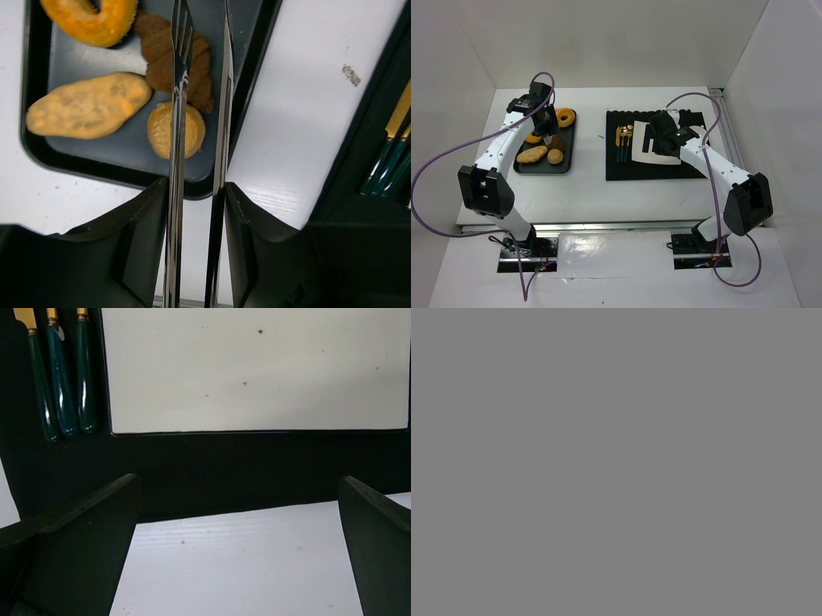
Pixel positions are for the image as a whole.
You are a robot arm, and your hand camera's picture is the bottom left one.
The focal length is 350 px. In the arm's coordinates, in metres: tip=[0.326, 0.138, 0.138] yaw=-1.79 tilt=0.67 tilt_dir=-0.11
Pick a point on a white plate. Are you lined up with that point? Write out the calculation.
White plate: at (256, 328)
Where the gripper would land if lowered straight down: (257, 435)
Offset right in the picture ≈ 0.000 m
Offset up in the picture ≈ 0.076 m
Picture right, in the arm's axes = (cos(yaw), sin(yaw)) = (cos(-1.79), sin(-1.79)) = (-0.217, -0.976)
Picture up, in the arm's axes = (-sin(yaw), cos(yaw)) = (0.976, -0.217)
Move = offset right × picture right + offset up × picture up = 0.000 × (-0.217, -0.976) + 0.076 × (0.976, -0.217) = (0.074, -0.016) m
Goal = tip + move = (0.326, 0.138) + (0.074, -0.016) = (0.400, 0.122) m
Length of the move = √(0.074² + (-0.016)²) = 0.076 m
Lined up (within 0.02 m)? 0.076 ≥ 0.02, so no
